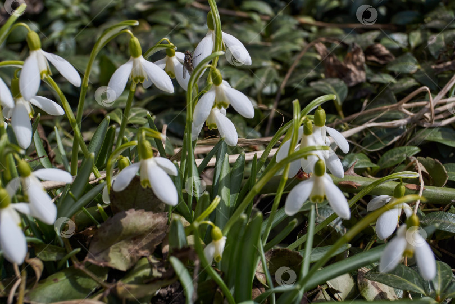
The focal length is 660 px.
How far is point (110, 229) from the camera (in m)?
0.255
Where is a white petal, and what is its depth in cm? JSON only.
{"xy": [30, 76], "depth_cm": 23.1}
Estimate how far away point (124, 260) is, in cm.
25.4
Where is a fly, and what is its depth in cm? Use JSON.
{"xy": [188, 63], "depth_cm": 27.1}
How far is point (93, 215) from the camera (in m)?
0.279
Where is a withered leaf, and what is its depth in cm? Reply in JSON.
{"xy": [127, 238], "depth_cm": 25.8}
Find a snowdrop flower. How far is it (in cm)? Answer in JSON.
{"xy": [218, 107], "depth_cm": 25.8}
